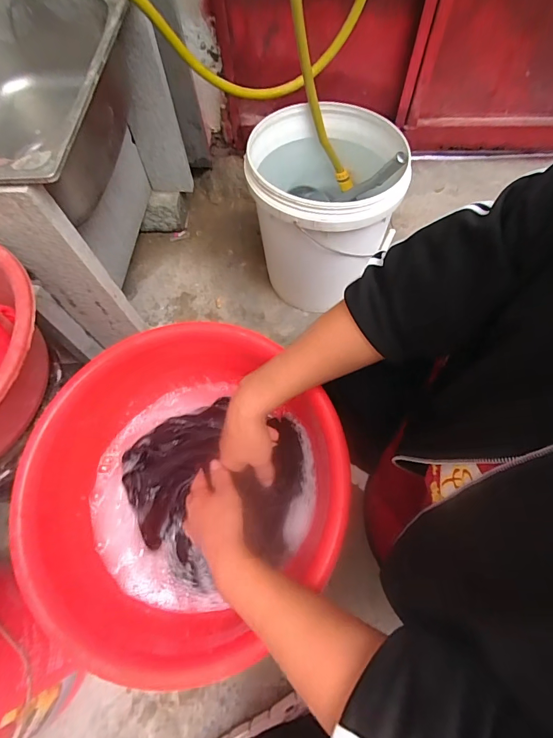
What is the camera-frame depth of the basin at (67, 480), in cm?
47.4
